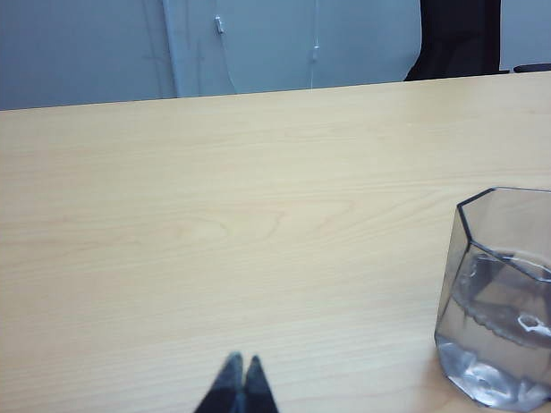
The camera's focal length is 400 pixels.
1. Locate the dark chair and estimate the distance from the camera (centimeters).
(458, 33), 139 centimeters
